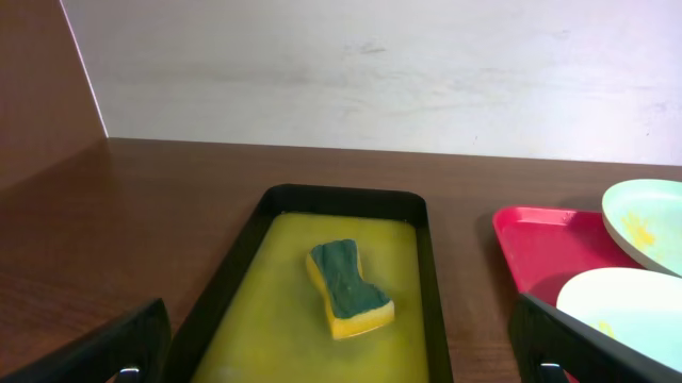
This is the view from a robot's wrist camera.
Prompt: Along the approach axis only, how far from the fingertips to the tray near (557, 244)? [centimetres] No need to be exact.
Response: Close to 25 centimetres.

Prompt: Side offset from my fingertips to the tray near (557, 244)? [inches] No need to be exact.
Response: I'd say 10 inches to the right.

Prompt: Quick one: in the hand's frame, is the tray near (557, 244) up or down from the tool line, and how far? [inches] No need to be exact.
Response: The up/down offset of the tray near (557, 244) from the tool axis, in gripper coordinates, is 6 inches down.

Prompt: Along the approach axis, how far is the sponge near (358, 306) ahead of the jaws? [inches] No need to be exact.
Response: I'd say 5 inches.

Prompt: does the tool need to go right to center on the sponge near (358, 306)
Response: yes

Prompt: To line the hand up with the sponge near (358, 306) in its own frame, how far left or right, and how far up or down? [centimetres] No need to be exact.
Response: Go 1 centimetre to the right and 13 centimetres down.

